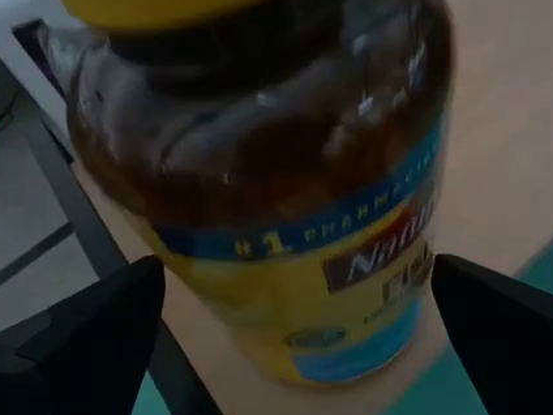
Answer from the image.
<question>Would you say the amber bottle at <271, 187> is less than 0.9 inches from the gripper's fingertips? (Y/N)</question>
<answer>N</answer>
